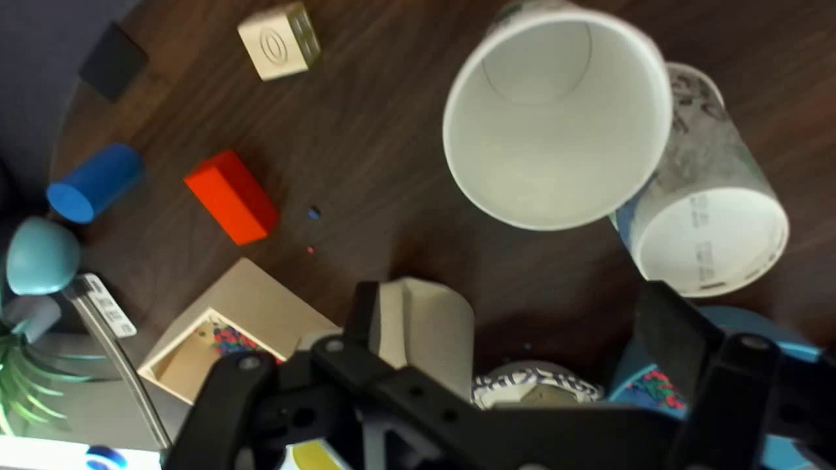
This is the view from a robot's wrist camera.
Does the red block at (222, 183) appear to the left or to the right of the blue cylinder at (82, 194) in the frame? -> Right.
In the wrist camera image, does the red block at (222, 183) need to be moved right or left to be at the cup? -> Right.
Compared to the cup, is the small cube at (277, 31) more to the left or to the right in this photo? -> Left.
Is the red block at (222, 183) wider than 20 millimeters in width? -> Yes.
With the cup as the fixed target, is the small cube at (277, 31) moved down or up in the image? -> Down.
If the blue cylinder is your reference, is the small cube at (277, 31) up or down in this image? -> Up.
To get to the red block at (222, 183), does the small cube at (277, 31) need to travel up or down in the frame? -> Down.
